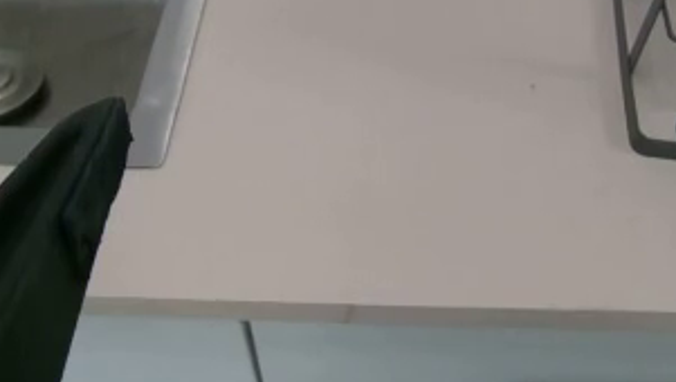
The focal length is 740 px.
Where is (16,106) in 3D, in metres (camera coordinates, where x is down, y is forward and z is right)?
(-0.065, 0.573, -0.248)

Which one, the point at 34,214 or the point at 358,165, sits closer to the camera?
the point at 34,214

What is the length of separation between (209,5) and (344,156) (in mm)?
133

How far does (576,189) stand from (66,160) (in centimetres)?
26.1

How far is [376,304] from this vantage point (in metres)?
0.29

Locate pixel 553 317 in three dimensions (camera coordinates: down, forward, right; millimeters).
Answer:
(50, 290, 86)

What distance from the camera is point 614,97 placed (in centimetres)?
36.0

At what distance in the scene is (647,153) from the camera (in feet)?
1.10

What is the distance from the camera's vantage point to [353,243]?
0.31 m

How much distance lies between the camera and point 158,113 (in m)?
0.35

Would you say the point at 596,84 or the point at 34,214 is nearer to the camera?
the point at 34,214

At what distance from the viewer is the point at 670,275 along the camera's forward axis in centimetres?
29.7

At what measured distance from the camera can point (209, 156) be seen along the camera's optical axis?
338mm

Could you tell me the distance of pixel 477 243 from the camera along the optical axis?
308 millimetres

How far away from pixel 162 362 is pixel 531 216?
190 mm

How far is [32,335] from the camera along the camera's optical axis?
91mm

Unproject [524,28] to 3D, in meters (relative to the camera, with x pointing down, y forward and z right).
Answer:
(-0.088, 0.393, 0.102)

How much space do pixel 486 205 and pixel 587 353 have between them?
9.1cm

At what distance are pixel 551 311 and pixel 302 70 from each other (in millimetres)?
171

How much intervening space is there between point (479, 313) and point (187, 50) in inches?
8.00

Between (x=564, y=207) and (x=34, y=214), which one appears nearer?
(x=34, y=214)
